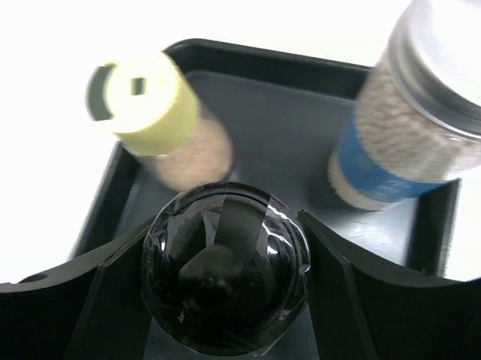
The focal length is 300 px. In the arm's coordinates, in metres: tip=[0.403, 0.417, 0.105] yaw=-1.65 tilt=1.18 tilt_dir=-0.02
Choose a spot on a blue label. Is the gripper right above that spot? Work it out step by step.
Blue label: at (379, 185)
Going straight down, the gripper lands at: (231, 220)
Gap right in the picture ≈ 0.075 m
Gap up in the picture ≈ 0.016 m
Picture right, in the arm's axes = (cos(yaw), sin(yaw)) = (cos(-1.65), sin(-1.65)) = (-0.079, -0.997)
Picture up, in the arm's axes = (-sin(yaw), cos(yaw)) = (0.997, -0.079)
Move = gap right * picture right + gap up * picture up = 0.075 * (-0.079, -0.997) + 0.016 * (0.997, -0.079) = (0.010, -0.076) m
New position = tip + move = (0.403, 0.417) + (0.010, -0.076) = (0.413, 0.341) m
Length of the move = sqrt(0.010^2 + (-0.076)^2) = 0.077 m
Lined up (within 0.02 m)? 0.077 >= 0.02, so no
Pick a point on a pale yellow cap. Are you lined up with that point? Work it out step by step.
Pale yellow cap: at (147, 104)
Going straight down, the gripper lands at: (231, 220)
Gap right in the picture ≈ -0.031 m
Gap up in the picture ≈ 0.049 m
Picture right, in the arm's axes = (cos(yaw), sin(yaw)) = (cos(-1.65), sin(-1.65)) = (-0.079, -0.997)
Picture up, in the arm's axes = (-sin(yaw), cos(yaw)) = (0.997, -0.079)
Move = gap right * picture right + gap up * picture up = -0.031 * (-0.079, -0.997) + 0.049 * (0.997, -0.079) = (0.051, 0.027) m
New position = tip + move = (0.403, 0.417) + (0.051, 0.027) = (0.454, 0.444) m
Length of the move = sqrt(0.051^2 + 0.027^2) = 0.058 m
Lined up (within 0.02 m)? 0.058 >= 0.02, so no
